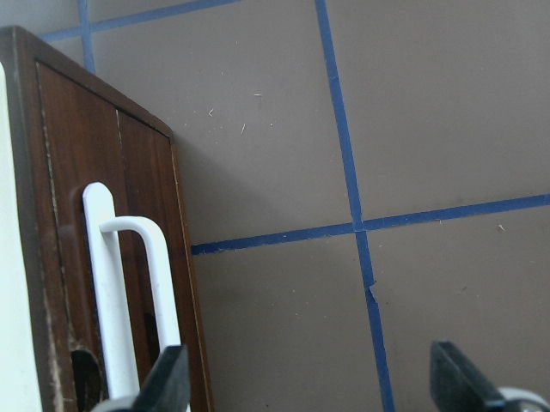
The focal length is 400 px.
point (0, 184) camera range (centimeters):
16.7
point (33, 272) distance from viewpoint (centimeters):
17.0
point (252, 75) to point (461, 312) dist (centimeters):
28.9
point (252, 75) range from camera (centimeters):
38.3
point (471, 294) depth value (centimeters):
35.1
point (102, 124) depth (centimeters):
24.7
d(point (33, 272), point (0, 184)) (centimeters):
3.9
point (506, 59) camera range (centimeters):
35.8
